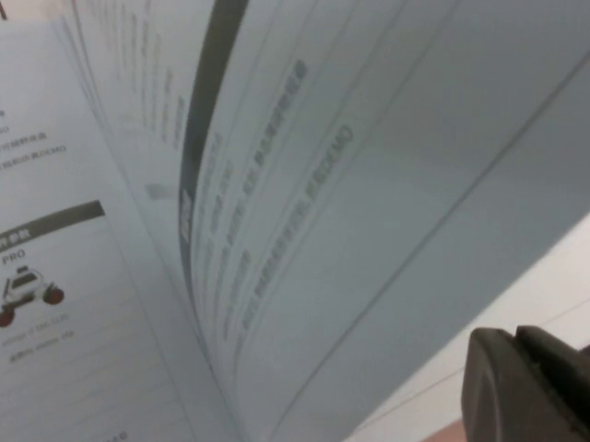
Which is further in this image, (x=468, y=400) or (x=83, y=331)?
(x=83, y=331)

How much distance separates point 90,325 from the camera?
0.24m

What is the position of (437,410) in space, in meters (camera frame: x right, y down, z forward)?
(0.062, 0.077, 0.236)

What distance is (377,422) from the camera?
228 mm

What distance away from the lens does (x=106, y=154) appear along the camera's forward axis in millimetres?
297

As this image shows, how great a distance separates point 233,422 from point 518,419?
164mm

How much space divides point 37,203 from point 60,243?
0.03 m

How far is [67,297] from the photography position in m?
0.24

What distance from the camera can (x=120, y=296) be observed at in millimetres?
249

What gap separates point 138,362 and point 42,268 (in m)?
0.06

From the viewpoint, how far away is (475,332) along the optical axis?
11.0 centimetres

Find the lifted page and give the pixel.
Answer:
[369,184]

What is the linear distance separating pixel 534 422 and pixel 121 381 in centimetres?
18.6

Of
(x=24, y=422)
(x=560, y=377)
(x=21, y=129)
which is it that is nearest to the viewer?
(x=560, y=377)

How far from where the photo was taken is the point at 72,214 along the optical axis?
0.27m

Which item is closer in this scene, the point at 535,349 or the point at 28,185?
the point at 535,349

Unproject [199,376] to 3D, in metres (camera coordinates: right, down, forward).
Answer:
(-0.039, 0.062, 0.236)

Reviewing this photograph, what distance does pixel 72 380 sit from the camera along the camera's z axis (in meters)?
0.23
